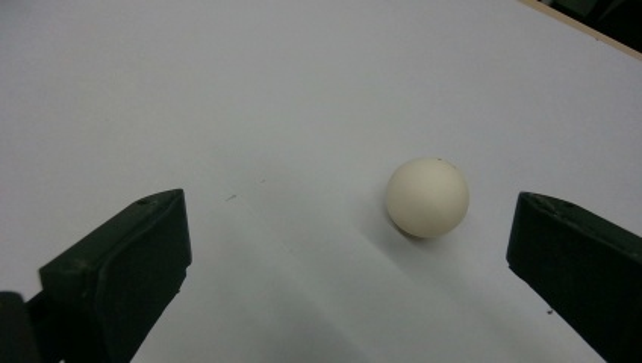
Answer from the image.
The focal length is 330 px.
What does the white ball measure across?
[A] 6 millimeters
[B] 21 millimeters
[C] 38 millimeters
[D] 12 millimeters
Answer: C
Quick one: depth of the white ball?
[A] 409 millimeters
[B] 249 millimeters
[C] 151 millimeters
[D] 672 millimeters
Answer: C
